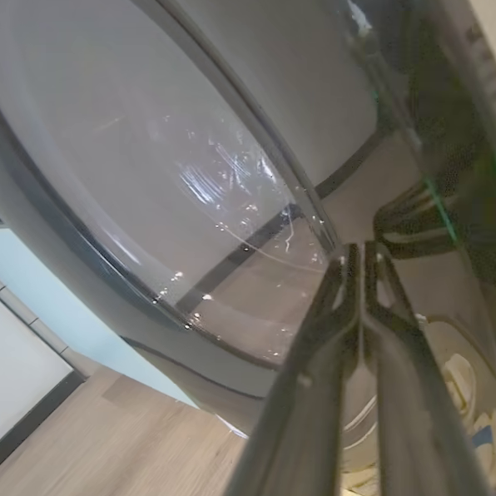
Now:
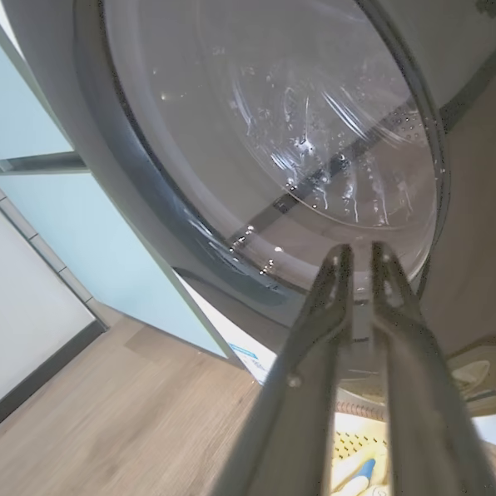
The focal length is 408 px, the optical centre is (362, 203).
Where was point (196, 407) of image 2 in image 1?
[173, 462]
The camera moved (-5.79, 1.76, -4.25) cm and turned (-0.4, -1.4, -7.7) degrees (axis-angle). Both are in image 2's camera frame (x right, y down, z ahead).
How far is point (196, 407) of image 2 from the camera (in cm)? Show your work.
Match in image 1: (173, 462)
Lens distortion: too large to triangulate
Depth by eye ≈ 72.2 cm
